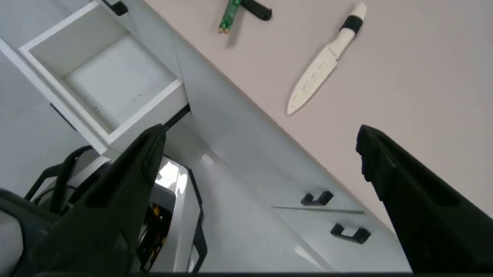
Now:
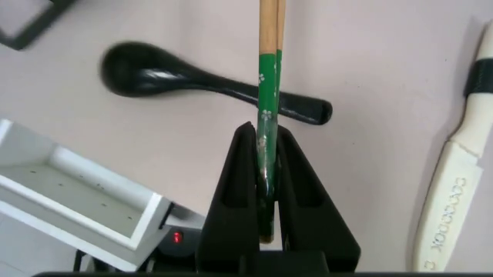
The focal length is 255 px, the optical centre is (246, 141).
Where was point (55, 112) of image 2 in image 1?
out of view
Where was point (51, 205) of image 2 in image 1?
[63, 91]
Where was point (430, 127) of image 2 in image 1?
[319, 40]
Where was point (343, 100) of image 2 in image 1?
[277, 13]
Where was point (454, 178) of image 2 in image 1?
[321, 61]
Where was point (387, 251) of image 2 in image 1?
[276, 88]
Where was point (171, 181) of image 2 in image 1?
[175, 17]
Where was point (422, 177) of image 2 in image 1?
[307, 61]
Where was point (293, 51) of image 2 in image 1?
out of view
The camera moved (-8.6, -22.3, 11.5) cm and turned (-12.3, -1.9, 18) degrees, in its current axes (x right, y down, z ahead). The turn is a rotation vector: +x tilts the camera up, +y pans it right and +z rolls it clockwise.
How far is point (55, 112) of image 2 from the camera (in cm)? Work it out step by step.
In image 1: out of view, so can't triangulate
Depth ≈ 17.9 cm
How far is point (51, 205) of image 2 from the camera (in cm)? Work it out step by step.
In image 1: (63, 91)
Lens distortion: small
With the camera's turn undone = (63, 91) rotated by (12.3, 1.9, -18) degrees = (53, 95)
Shift in y = 95 - 205 = -110 px
Pixels from centre = 95 - 141 = -46 px
Depth = (focal length × move down - pixels from centre × move ahead) / shift = (255 × (-22.3) - (-46) × 11.5) / (-110) = (-5686.5 - (-529)) / (-110) = -5157.5 / (-110) = 46.9 cm
